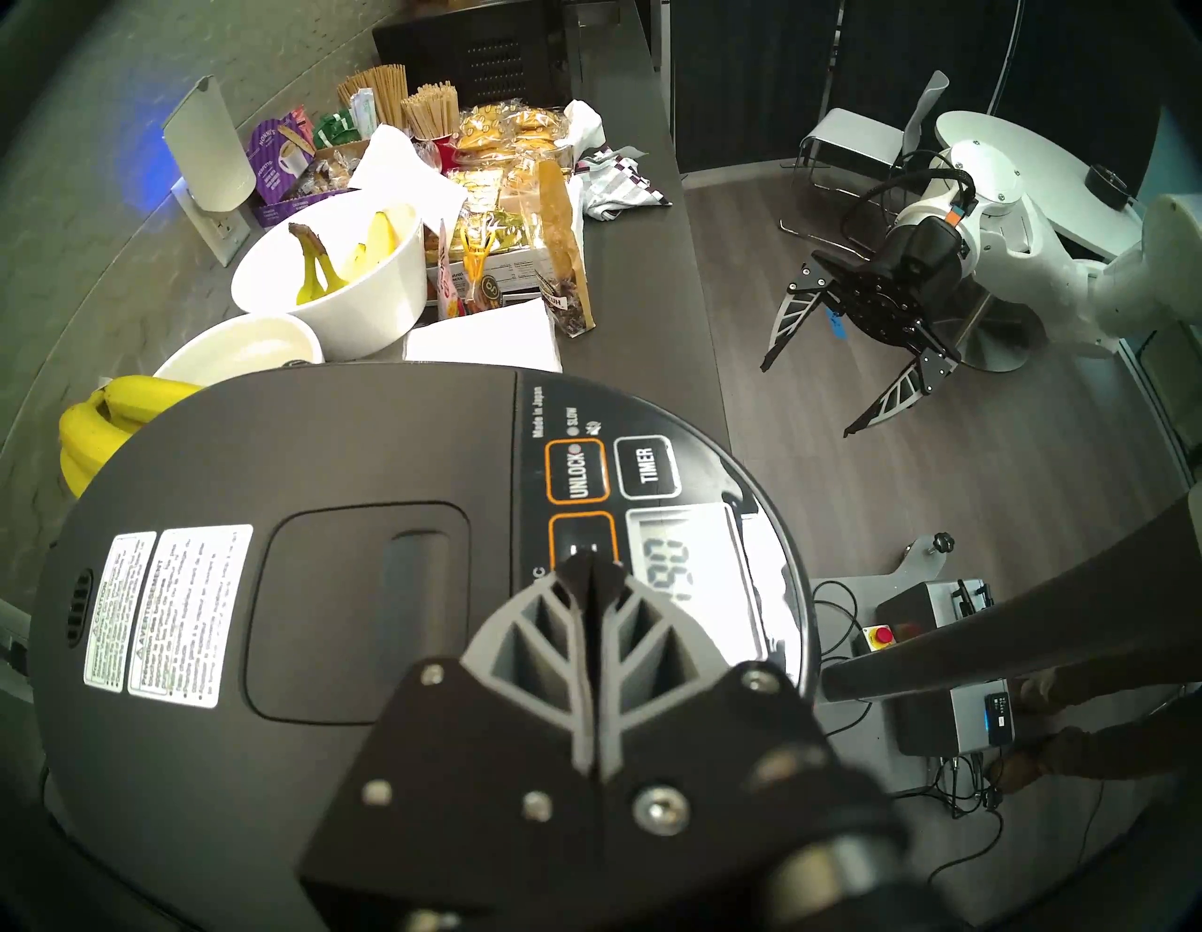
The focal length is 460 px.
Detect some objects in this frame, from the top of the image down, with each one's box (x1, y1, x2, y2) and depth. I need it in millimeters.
wooden stir stick bundle: [338, 64, 408, 129], 705 mm
white chair: [779, 70, 949, 249], 1668 mm
wooden stir stick bundle: [402, 82, 460, 140], 744 mm
packaged snack: [454, 101, 516, 153], 731 mm
packaged snack: [504, 106, 569, 140], 747 mm
packaged snack: [313, 110, 361, 150], 607 mm
purple snack box: [247, 114, 312, 206], 522 mm
packaged snack: [289, 149, 359, 197], 585 mm
packaged snack: [521, 159, 595, 337], 505 mm
packaged snack: [447, 168, 504, 213], 690 mm
white bowl: [231, 190, 426, 360], 445 mm
yellow banana: [362, 211, 400, 273], 512 mm
white bowl: [154, 315, 324, 386], 394 mm

